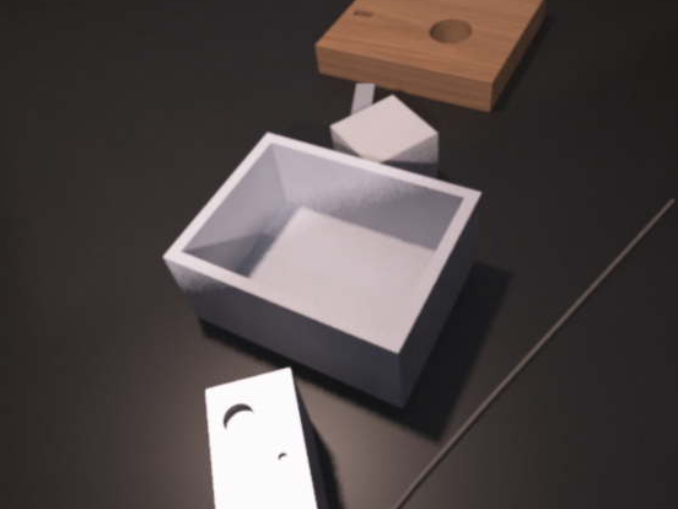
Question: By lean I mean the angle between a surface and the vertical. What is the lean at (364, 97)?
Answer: ~90 degrees.

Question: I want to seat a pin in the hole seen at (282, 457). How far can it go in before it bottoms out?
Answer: ~0.4 cm.

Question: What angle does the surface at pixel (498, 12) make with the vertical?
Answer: ~90 degrees.

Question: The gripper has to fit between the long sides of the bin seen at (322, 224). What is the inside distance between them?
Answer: ~11.5 cm.

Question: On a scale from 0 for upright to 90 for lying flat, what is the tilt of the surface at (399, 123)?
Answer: ~90 degrees.

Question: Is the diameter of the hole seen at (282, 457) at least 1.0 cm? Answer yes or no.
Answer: No.

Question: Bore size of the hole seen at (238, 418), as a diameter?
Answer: ~1.8 cm.

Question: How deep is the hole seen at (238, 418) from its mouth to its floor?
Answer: ~0.7 cm.

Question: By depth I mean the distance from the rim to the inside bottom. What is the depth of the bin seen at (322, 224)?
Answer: ~6.7 cm.

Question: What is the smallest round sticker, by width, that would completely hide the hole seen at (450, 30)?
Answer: ~4.2 cm.

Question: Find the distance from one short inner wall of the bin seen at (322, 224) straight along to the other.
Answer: ~15.6 cm.

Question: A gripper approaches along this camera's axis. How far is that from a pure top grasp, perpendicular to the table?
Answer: ~38 degrees.

